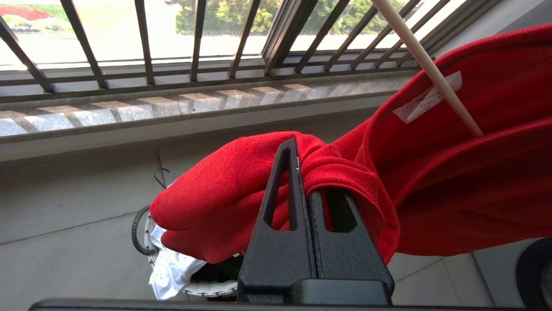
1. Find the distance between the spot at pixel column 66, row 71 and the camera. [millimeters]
Depth: 780 millimeters.
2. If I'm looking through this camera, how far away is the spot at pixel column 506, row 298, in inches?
The camera is 54.7 inches from the spot at pixel column 506, row 298.
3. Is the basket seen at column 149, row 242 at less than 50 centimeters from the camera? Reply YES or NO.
NO
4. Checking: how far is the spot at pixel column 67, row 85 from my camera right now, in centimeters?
That's 78.9 centimeters.
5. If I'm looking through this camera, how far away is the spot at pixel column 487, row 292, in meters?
It's roughly 1.499 meters from the lens.
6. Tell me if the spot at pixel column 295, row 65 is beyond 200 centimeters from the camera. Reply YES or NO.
NO
